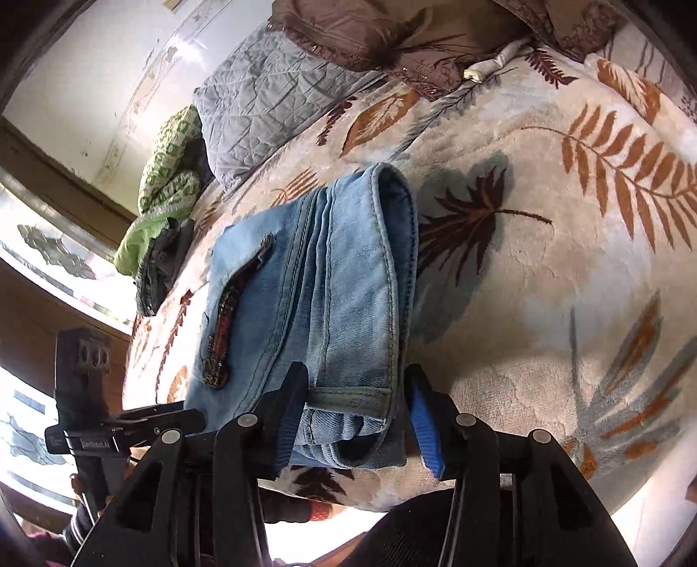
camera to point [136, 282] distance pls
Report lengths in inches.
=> Its depth is about 19.2 in.
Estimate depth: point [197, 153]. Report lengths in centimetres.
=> Roughly 67.2 cm from the viewpoint.
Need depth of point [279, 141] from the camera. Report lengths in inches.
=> Roughly 18.7 in from the viewpoint.
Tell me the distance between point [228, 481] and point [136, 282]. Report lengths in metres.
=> approx 0.661 m
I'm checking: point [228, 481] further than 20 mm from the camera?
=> Yes
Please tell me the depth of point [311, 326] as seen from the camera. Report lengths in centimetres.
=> 14.9 cm.
